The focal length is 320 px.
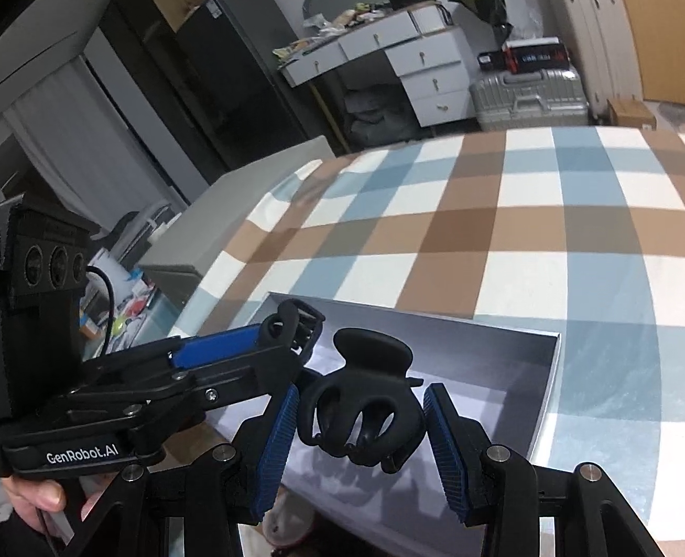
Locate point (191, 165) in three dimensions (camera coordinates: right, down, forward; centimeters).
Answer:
(-137.0, -104.2, 258.6)

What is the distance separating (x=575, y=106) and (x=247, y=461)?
55.01 inches

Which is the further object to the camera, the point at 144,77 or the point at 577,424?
the point at 144,77

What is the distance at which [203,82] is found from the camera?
1755 millimetres

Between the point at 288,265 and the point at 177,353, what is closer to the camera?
the point at 177,353

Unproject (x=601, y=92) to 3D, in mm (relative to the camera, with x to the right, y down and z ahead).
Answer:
(1063, -831, 859)

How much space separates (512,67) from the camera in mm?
911

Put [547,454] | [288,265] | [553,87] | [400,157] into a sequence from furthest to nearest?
[553,87] > [400,157] > [288,265] > [547,454]

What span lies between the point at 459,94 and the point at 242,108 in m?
1.335

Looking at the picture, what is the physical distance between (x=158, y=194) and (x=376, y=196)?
3.321m

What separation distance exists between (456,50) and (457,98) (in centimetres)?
25.6

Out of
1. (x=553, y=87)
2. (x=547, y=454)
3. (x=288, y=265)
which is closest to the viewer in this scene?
(x=547, y=454)

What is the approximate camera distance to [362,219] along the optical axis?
0.366 metres

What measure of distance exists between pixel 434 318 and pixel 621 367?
117mm

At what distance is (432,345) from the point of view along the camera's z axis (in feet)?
0.513

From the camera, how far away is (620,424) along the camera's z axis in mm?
105

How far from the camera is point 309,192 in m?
0.494

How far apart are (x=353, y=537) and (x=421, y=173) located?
382mm

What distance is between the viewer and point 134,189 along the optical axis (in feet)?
8.968

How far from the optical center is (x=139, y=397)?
92 mm

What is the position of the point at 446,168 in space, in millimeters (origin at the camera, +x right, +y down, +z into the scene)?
(125, -138, 368)

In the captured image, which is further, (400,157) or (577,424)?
(400,157)

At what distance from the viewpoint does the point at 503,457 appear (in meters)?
0.065
